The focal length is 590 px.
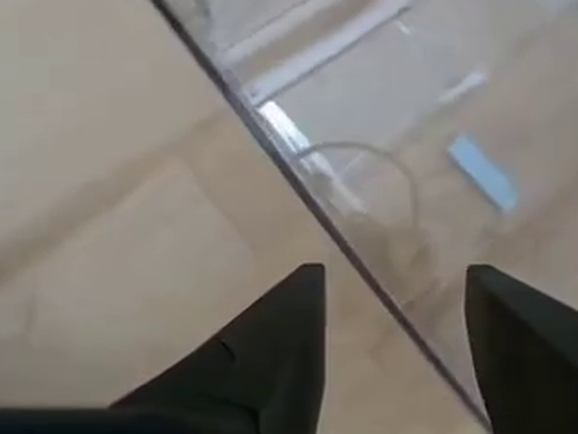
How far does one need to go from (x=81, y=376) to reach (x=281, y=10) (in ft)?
0.497

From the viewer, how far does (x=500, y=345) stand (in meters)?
0.089

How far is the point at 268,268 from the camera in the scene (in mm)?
221

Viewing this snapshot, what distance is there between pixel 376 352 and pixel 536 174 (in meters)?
0.093

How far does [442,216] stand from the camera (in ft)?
0.728

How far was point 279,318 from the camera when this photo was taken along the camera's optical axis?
3.23 inches

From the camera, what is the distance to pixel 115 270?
219 mm

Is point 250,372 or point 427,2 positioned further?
point 427,2

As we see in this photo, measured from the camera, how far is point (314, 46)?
21.8cm

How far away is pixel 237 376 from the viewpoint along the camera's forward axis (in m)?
0.066

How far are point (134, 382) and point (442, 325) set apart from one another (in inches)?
4.55

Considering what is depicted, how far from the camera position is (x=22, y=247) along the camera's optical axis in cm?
21.8

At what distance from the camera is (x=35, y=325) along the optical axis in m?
0.219

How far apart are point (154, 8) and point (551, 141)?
159mm

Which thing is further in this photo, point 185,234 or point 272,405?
point 185,234

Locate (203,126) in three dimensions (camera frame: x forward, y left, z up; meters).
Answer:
(0.218, 0.031, 0.033)

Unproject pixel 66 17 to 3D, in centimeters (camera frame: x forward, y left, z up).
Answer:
(21.6, 7.9, 7.2)

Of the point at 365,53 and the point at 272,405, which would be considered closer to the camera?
the point at 272,405

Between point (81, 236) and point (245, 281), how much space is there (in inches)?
2.38

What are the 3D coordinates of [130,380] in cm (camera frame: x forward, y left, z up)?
(22.1, 5.6, -5.9)

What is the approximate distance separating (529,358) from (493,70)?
0.551ft
